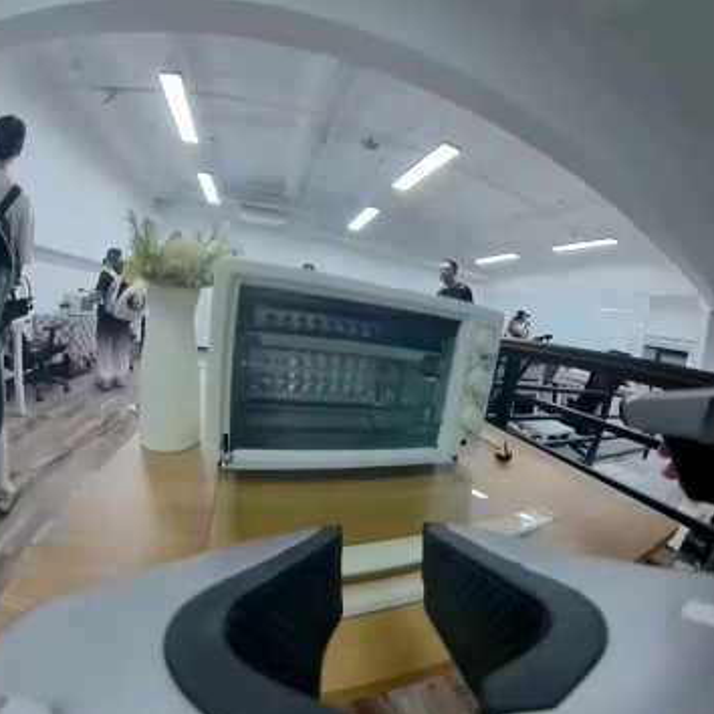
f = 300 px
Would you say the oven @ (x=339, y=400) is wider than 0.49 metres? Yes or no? No.
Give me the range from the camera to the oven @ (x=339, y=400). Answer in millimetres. ~435 millimetres.
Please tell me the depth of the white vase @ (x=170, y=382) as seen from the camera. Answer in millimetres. ~371 millimetres.
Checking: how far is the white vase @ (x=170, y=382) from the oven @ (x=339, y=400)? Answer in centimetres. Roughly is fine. ~24 centimetres.
